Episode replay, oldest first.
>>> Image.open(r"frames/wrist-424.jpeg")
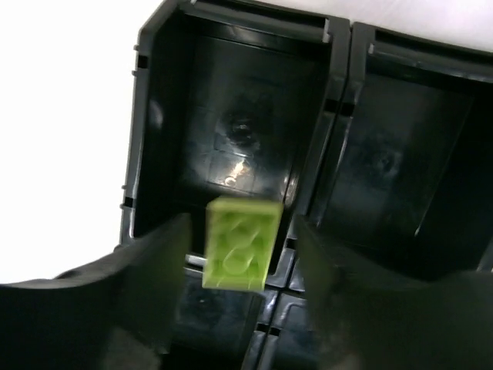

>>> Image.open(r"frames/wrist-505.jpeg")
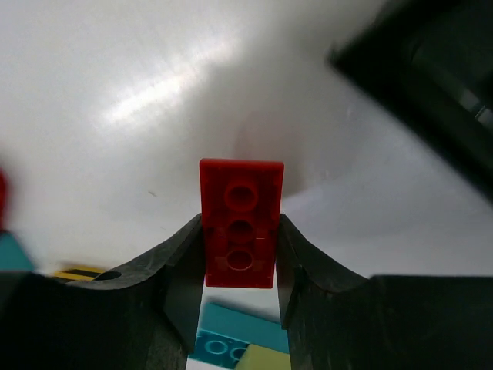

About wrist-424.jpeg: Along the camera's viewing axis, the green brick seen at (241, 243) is 16.0 cm out.
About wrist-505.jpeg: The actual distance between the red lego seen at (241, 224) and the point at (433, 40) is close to 9.2 cm.
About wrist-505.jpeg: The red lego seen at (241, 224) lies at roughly 12.6 cm from the camera.
